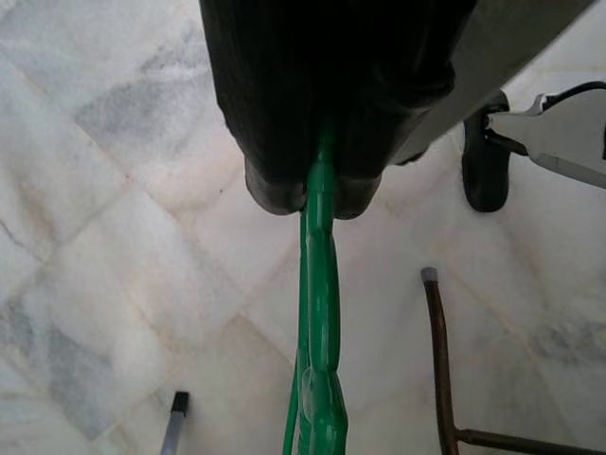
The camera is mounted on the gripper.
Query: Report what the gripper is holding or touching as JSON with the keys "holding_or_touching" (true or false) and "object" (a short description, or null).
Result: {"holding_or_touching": true, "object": "long thin green object"}
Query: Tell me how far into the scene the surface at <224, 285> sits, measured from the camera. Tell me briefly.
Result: It's 60.9 cm away.
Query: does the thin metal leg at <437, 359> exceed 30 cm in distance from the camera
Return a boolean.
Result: true
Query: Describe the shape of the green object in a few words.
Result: Long, thin and slightly bumpy
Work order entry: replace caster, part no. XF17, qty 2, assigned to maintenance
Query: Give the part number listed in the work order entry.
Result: XF17
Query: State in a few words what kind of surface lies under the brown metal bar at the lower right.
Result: Marble-look tiled floor
